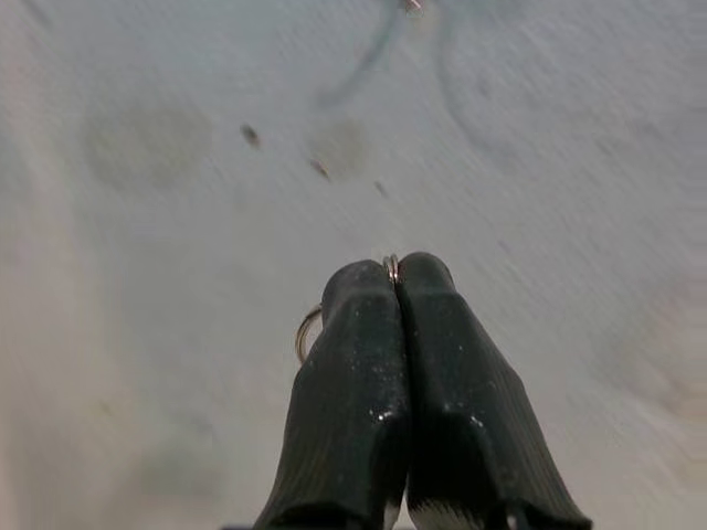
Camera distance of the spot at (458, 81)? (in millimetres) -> Its depth is about 163 mm.
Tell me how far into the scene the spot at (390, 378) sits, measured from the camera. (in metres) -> About 0.062 m from the camera.
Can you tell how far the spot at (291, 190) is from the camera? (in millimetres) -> The depth is 202 mm.
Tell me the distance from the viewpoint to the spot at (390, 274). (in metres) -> 0.093 m or so.
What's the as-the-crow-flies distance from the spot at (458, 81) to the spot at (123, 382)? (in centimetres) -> Straight line: 27.1 cm.
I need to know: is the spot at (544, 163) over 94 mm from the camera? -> Yes
